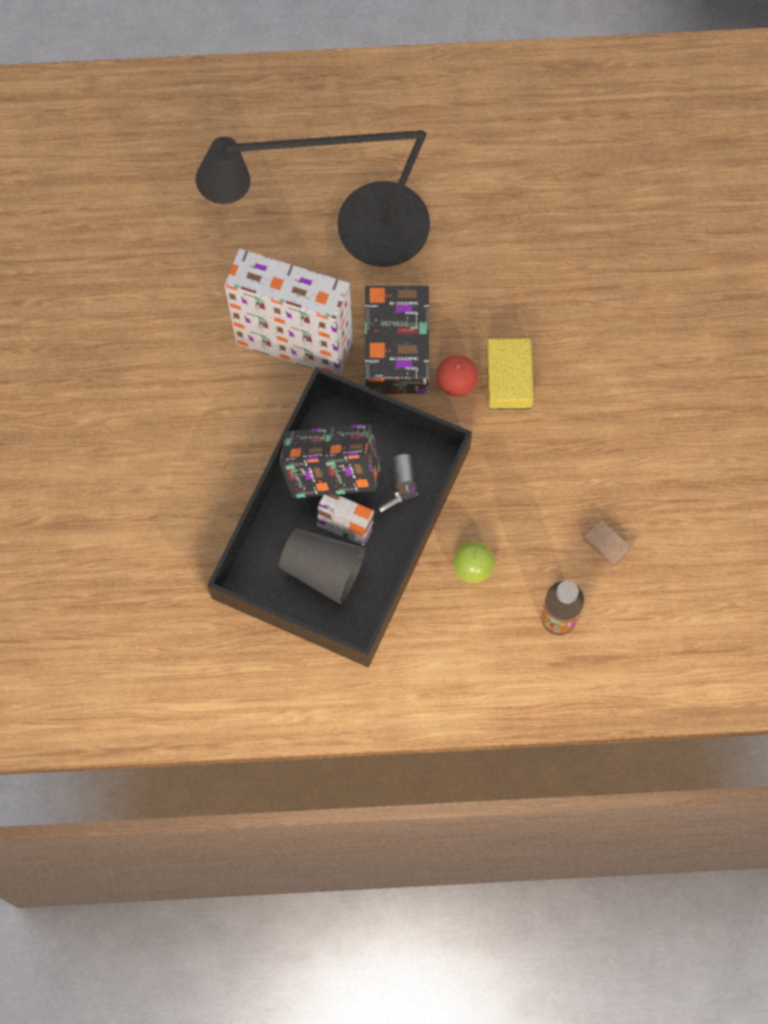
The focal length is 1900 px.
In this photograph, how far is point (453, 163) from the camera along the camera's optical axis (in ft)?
10.093

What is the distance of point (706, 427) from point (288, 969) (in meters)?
1.236

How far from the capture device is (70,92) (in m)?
3.120

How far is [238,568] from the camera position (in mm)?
2866

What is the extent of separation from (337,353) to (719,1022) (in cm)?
139.7

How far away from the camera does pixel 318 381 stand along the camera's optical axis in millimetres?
2922

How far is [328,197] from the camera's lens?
3.059 meters

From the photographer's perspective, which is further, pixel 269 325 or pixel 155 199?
pixel 155 199

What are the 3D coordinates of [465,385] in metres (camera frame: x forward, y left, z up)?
(2.906, -0.125, 0.194)

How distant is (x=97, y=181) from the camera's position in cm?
307.0

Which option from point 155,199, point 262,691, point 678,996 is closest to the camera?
point 262,691

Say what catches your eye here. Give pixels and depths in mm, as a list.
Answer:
- battery (405, 476): 2874 mm
- box (607, 543): 2855 mm

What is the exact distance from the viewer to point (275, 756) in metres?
2.781

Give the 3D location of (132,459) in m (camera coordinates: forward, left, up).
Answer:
(2.923, 0.388, 0.081)

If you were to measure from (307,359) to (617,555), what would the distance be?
0.564 metres

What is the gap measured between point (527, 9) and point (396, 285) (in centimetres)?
127.6

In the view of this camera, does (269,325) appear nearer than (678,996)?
Yes

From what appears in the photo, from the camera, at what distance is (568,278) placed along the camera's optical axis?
9.885 ft
